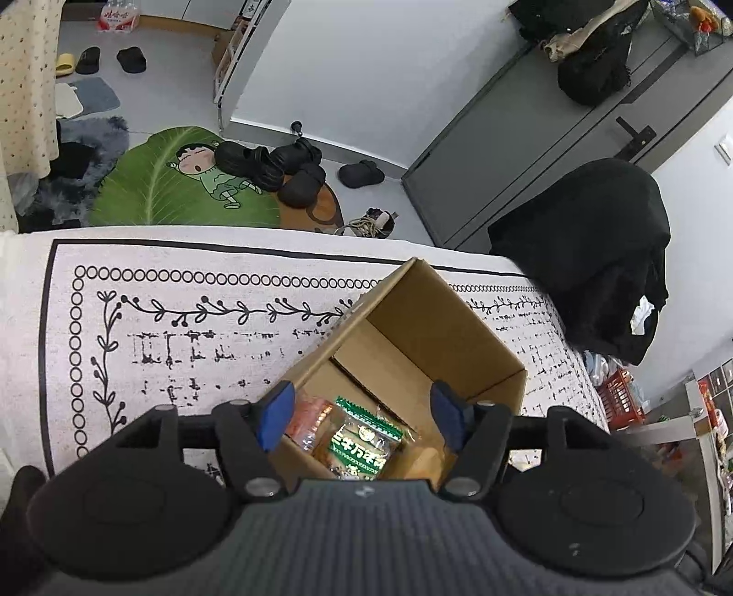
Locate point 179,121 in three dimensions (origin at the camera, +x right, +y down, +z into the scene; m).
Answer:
(-0.686, -0.688, 1.002)

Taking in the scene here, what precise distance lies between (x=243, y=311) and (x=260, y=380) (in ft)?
0.205

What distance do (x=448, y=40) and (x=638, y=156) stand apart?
2.701 ft

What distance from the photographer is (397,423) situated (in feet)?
0.979

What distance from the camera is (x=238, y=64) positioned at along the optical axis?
101.8 centimetres

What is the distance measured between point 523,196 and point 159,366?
1.312m

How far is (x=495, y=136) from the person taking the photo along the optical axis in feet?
4.091

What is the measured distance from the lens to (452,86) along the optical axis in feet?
3.983

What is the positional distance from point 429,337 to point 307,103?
1151 millimetres

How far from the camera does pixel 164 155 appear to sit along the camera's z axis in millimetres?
884

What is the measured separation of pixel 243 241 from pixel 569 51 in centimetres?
129.8

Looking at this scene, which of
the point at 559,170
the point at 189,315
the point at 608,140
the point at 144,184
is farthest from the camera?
the point at 559,170

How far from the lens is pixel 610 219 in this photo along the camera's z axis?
0.513m

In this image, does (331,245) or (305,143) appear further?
(305,143)

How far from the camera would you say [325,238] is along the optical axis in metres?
0.383

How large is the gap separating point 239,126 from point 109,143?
19.40 inches

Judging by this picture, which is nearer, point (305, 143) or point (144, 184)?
point (144, 184)

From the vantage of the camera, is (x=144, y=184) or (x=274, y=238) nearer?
(x=274, y=238)

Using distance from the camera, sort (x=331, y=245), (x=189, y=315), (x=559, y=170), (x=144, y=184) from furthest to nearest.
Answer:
(x=559, y=170) → (x=144, y=184) → (x=331, y=245) → (x=189, y=315)

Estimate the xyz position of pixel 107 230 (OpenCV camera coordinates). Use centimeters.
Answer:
(-22.2, -6.5, 23.0)

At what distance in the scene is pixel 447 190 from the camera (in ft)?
4.776

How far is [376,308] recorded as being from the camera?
0.343 metres

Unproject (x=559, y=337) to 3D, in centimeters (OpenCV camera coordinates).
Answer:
(38.8, 6.3, 59.4)
